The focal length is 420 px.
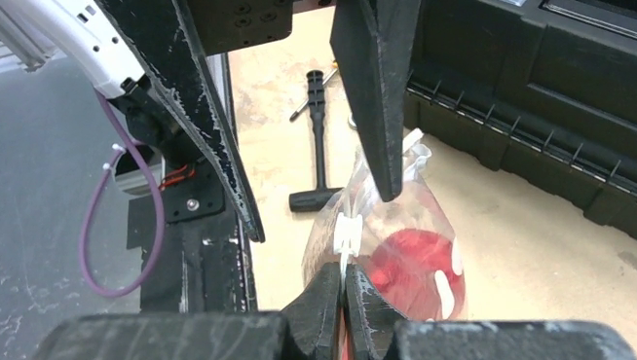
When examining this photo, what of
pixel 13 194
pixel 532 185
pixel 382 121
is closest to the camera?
pixel 382 121

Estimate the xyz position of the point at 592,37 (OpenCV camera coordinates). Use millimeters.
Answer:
(193, -100, 279)

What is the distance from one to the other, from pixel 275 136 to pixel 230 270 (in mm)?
179

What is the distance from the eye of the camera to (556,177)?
40.5cm

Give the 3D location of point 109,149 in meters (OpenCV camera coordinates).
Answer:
(-0.276, -0.041, 0.579)

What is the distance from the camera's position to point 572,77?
30.5cm

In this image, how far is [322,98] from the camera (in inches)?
21.68

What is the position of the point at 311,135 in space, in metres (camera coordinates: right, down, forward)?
(-0.008, -0.057, 0.540)

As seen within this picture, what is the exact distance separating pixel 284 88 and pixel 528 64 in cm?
34.5

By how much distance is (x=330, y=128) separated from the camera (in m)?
0.539

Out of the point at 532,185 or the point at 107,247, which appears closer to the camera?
the point at 532,185

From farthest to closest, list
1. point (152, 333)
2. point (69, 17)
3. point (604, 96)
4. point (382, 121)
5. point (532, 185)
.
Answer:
point (532, 185), point (69, 17), point (604, 96), point (382, 121), point (152, 333)

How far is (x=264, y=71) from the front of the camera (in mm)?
614

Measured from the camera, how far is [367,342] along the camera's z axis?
0.039m

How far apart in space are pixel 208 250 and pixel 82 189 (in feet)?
0.659

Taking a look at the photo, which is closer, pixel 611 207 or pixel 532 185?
pixel 611 207

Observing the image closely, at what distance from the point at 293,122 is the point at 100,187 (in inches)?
9.98

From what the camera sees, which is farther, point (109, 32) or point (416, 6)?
point (109, 32)

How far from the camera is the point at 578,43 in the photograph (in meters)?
0.287

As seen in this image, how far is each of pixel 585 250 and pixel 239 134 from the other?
424mm

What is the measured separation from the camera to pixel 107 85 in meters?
0.410

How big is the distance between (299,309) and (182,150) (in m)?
0.446

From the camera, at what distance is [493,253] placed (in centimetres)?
42.3
